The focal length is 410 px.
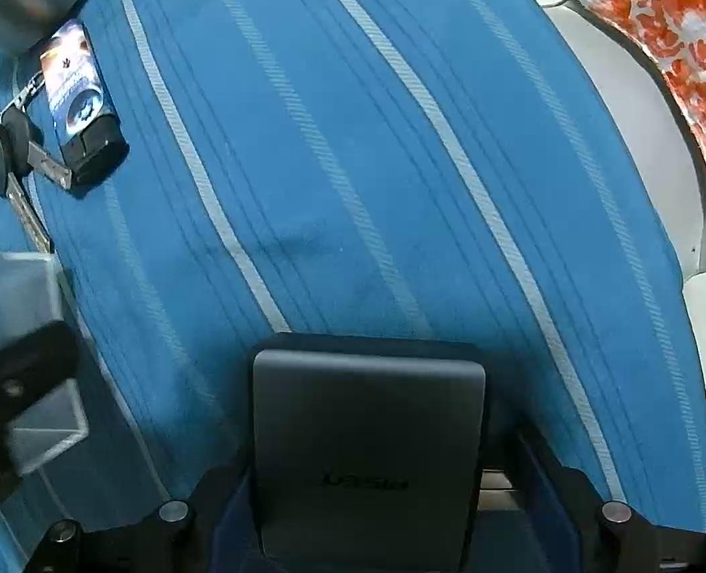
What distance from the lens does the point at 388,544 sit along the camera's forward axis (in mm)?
84

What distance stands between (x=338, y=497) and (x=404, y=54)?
123mm

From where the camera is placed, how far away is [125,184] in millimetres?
120

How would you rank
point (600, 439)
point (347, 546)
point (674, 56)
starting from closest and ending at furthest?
point (347, 546)
point (600, 439)
point (674, 56)

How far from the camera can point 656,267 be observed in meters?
0.105

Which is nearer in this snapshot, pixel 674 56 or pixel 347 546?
pixel 347 546

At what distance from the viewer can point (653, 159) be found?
0.374 metres

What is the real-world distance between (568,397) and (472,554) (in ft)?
0.204

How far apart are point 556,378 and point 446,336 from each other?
1.41 inches

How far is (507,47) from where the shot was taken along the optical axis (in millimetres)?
108

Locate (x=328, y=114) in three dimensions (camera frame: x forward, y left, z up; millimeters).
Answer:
(114, 8, 50)

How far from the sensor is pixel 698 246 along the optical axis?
0.370m

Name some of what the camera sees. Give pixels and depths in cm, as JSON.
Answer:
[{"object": "dark grey charger", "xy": [364, 449], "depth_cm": 8.5}]

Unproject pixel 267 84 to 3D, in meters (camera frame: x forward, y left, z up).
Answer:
(0.115, 0.027, 0.063)

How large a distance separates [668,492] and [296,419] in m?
0.136

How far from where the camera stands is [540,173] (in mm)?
108

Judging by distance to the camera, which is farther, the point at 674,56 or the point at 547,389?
the point at 674,56

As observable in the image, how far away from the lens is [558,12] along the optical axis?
1.251 feet
